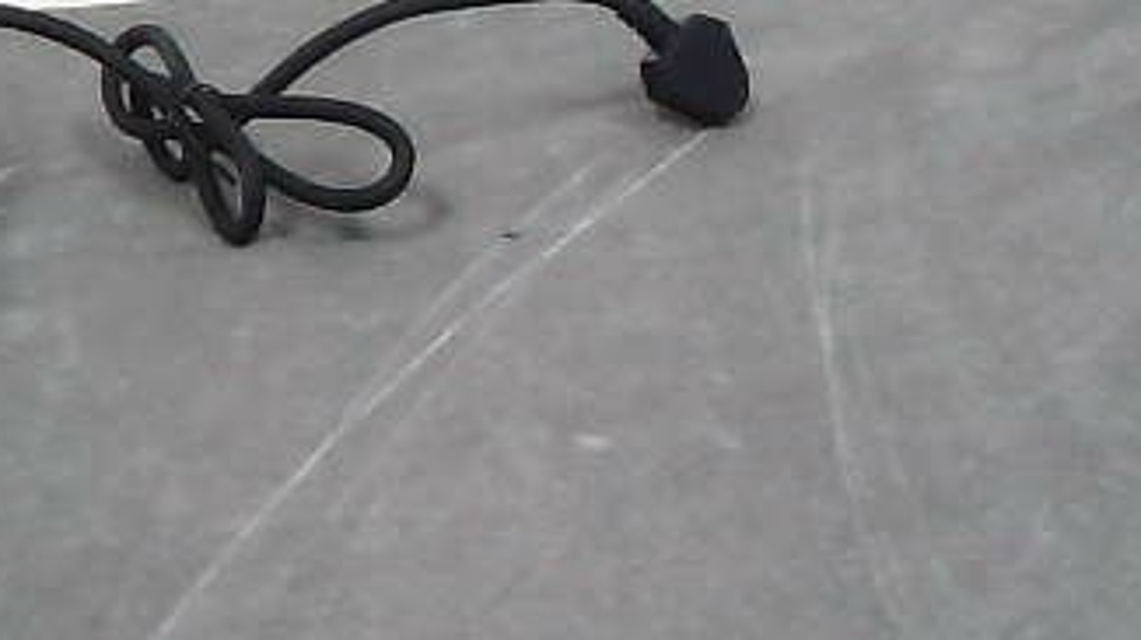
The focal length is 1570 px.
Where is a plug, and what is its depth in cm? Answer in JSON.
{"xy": [698, 75], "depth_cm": 52.9}
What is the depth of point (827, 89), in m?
0.560
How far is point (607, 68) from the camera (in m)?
0.589
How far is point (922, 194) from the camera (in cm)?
48.4
